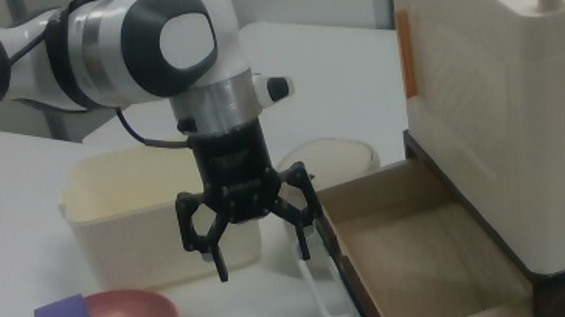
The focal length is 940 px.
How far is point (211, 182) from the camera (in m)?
0.957
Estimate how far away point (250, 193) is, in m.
0.979
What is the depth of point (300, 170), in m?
0.985
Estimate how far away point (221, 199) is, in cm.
98.3
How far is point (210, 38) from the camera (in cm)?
86.6
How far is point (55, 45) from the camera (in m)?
0.841
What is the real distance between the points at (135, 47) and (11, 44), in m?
0.117
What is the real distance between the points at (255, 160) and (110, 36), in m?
0.205
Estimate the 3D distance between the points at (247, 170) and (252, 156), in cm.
1.5
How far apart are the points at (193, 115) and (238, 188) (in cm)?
9.8
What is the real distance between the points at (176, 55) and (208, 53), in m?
0.042
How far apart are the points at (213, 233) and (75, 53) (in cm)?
24.6
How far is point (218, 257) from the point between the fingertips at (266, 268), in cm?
5.5
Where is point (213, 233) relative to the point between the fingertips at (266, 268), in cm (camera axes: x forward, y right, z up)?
-3.5, -5.2, 3.7
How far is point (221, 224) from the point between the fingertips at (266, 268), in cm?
7.6
